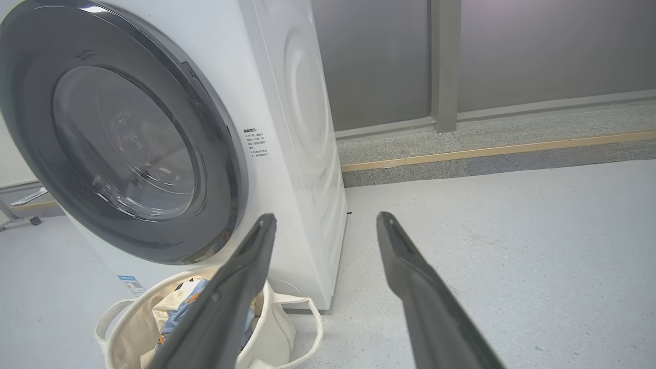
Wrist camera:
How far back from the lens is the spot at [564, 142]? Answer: 93.1 cm
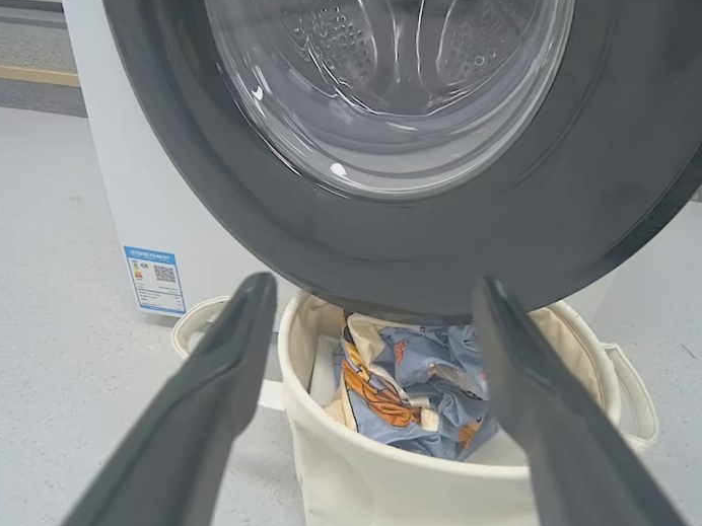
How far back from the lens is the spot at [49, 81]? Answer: 127.6 cm
